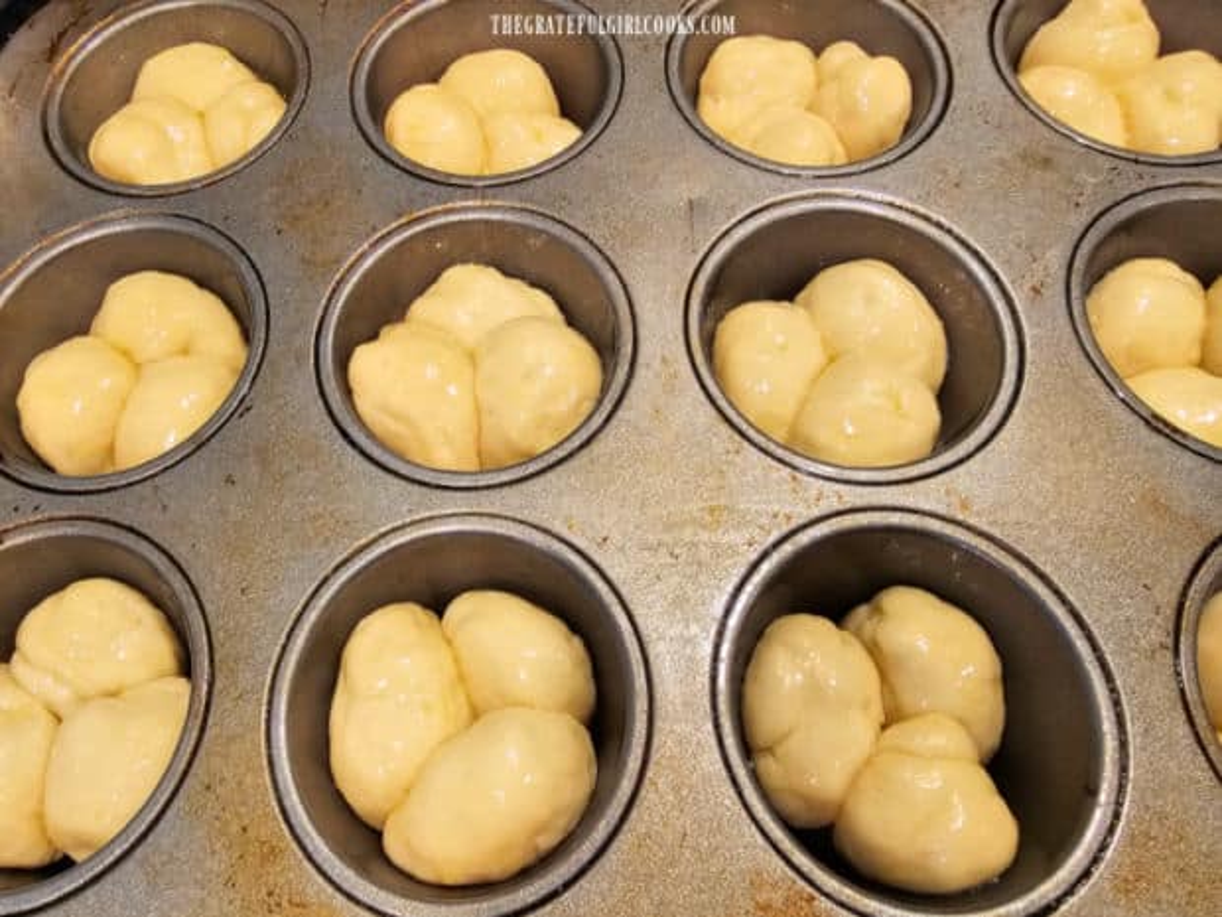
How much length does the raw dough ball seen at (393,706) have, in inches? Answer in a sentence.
It's 1.6 inches long.
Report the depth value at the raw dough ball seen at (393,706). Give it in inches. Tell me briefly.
Around 11.5 inches.
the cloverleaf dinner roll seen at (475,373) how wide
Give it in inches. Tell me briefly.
About 2.0 inches, judging by the image.
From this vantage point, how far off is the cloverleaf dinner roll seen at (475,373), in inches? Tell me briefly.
13.1 inches, roughly.
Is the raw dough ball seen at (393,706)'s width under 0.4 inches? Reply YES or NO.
NO
